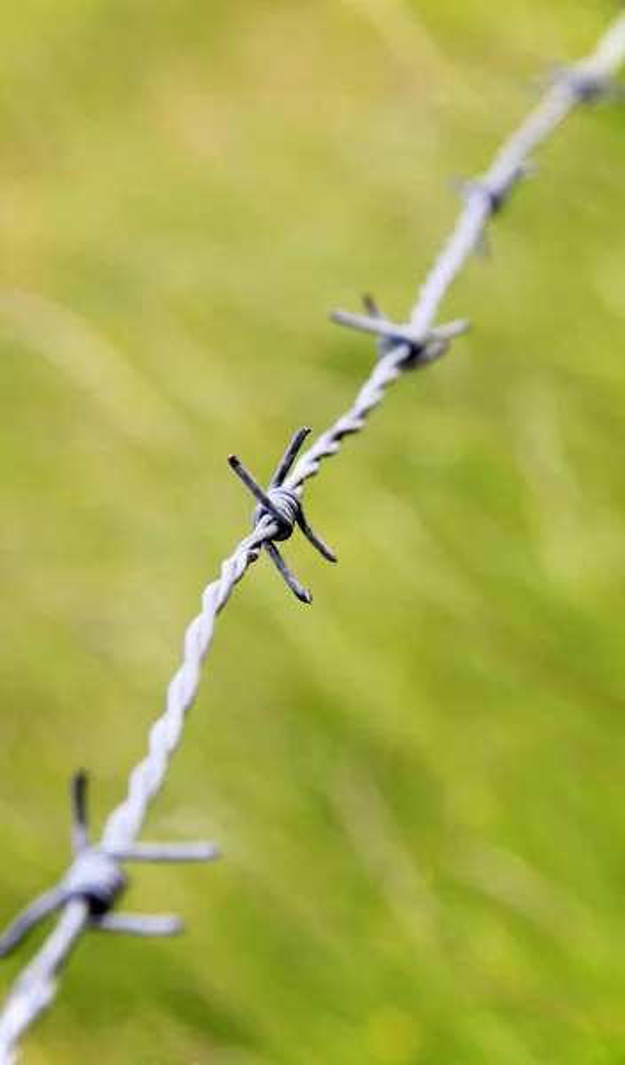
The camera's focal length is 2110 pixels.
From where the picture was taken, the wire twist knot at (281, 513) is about 40.9 centimeters away.
